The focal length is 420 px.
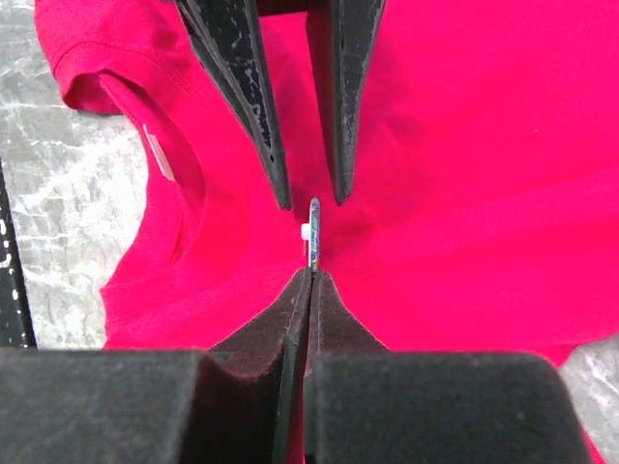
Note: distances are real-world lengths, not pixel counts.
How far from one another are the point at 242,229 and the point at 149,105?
0.086 metres

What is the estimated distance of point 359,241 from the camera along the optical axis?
8.85 inches

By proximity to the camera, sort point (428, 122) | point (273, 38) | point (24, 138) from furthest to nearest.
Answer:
point (24, 138)
point (273, 38)
point (428, 122)

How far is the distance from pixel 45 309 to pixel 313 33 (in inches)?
8.48

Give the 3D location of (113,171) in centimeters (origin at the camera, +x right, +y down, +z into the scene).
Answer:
(-11.8, -3.6, 25.7)

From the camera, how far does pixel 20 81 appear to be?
0.910 ft

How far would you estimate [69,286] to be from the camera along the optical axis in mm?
248

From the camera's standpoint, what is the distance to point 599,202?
7.59 inches

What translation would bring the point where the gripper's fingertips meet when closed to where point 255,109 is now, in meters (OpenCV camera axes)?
(-0.018, -0.056, -0.017)

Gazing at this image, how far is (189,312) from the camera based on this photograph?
0.225 m

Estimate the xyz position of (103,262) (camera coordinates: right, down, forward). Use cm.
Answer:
(-11.9, 1.8, 24.8)

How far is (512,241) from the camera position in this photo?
20.4 centimetres

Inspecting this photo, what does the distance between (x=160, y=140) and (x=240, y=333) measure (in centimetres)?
16.5

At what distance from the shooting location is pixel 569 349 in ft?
0.659

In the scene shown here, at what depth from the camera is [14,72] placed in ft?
0.916

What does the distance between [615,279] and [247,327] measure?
0.601ft

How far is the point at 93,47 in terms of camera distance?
0.238 m

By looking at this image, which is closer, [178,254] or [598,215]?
[598,215]

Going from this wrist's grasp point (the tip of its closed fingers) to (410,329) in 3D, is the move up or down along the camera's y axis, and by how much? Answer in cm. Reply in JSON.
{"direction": "down", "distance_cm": 3.2}

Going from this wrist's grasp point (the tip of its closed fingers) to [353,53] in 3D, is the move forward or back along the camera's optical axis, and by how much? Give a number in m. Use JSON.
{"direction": "back", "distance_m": 0.023}

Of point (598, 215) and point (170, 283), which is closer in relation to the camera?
point (598, 215)

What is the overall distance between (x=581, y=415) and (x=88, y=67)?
1.035 feet

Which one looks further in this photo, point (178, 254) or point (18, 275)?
point (18, 275)

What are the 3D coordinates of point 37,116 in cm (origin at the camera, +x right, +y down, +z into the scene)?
(-17.2, -7.3, 27.1)

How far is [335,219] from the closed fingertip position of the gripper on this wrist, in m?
0.082

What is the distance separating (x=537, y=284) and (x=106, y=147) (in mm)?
256

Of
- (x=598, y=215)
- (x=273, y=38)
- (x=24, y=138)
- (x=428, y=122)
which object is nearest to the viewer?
(x=598, y=215)
